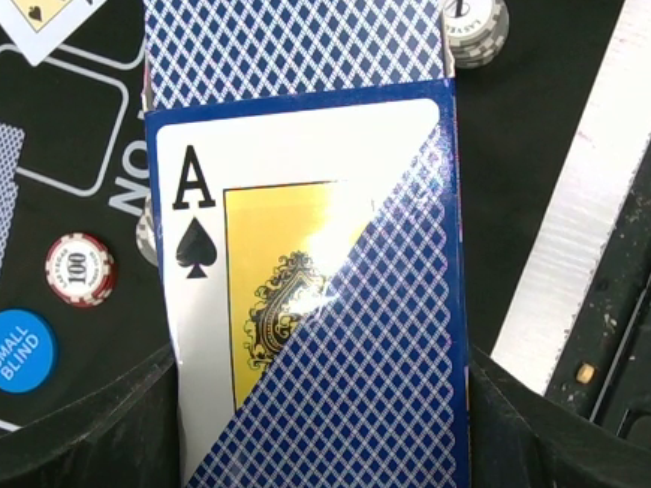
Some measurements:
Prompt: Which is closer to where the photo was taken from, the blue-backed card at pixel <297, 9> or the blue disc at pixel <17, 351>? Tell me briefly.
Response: The blue-backed card is nearer.

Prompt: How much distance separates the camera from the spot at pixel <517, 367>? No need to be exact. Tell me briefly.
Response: Close to 31 cm.

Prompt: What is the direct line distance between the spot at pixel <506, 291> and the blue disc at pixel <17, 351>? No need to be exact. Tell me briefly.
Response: My estimate is 29 cm.

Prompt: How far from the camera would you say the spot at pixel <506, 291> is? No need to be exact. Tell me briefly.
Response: Close to 31 cm.

